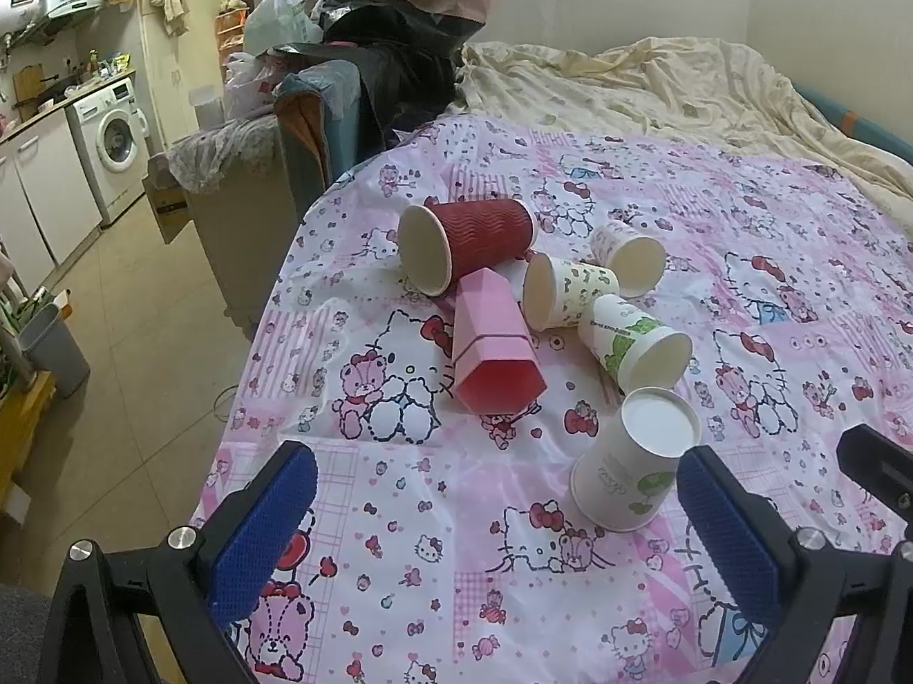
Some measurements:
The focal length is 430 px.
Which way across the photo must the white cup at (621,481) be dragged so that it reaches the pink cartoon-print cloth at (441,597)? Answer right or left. Left
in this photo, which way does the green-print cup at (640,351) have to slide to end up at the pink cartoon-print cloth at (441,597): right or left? Left
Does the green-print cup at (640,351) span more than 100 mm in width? Nope
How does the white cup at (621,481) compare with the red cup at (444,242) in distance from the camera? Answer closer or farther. Closer
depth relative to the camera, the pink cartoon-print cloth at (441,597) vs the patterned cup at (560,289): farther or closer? Closer
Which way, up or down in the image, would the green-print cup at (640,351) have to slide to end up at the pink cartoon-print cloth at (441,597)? Down
